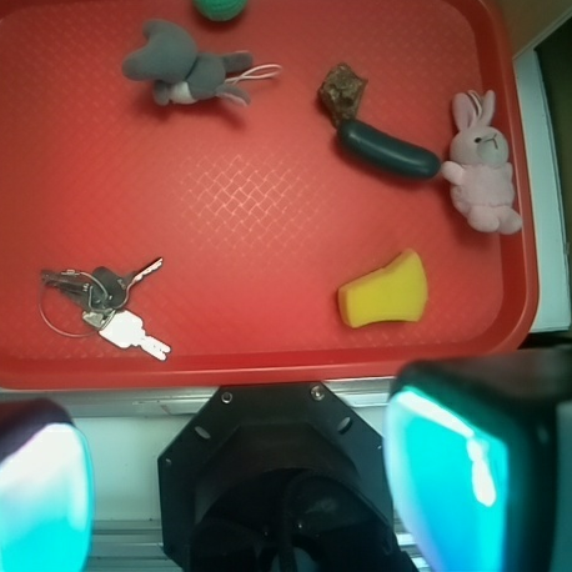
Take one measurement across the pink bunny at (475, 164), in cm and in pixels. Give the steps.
True size: about 4.7 cm
Opposite edges: (440, 172), (509, 158)
Size in the image = sqrt((509 - 440)^2 + (172 - 158)^2) = 70 px
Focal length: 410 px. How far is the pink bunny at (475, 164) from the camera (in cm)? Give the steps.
Distance = focal length * true size / size in the image = 410 * 4.7 / 70 = 27.5 cm
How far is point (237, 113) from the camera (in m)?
0.294
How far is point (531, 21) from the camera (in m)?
0.272
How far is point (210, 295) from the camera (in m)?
0.286
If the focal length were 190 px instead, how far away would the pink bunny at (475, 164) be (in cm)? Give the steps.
Distance = focal length * true size / size in the image = 190 * 4.7 / 70 = 12.8 cm
